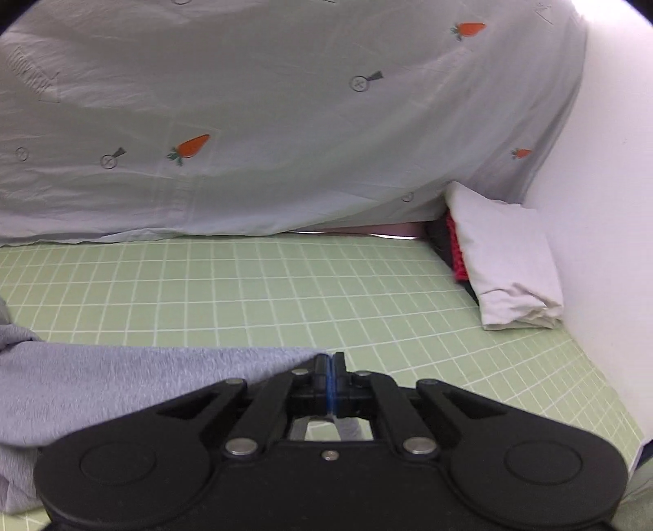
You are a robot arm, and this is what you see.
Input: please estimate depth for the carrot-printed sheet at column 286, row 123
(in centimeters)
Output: ~41.9 centimeters
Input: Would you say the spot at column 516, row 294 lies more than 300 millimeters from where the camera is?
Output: yes
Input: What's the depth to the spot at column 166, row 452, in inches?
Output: ~1.9 inches
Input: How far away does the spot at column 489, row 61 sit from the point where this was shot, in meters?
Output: ~0.396 meters
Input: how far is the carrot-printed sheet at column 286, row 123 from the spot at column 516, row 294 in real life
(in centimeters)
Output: ~46.7 centimeters
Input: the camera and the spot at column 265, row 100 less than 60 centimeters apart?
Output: yes
